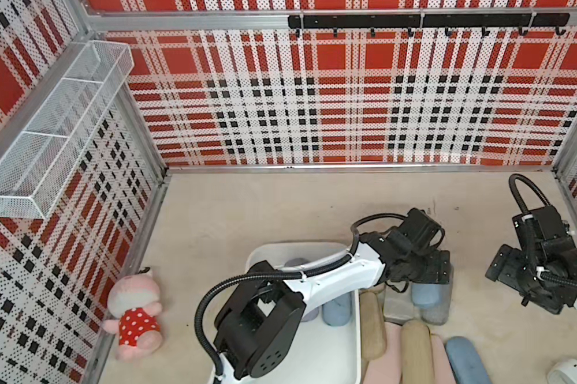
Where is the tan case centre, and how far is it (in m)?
(417, 344), 0.830 m
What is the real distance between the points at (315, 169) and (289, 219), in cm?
27.6
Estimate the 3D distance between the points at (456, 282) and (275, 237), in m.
0.459
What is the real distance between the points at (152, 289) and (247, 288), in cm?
46.1
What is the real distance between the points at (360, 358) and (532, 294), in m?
0.338
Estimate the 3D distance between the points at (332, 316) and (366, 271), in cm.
32.0
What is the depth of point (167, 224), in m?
1.118
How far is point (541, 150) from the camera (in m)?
1.231
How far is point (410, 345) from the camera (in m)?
0.830
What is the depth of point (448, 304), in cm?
94.1
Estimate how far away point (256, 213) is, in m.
1.129
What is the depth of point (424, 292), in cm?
90.3
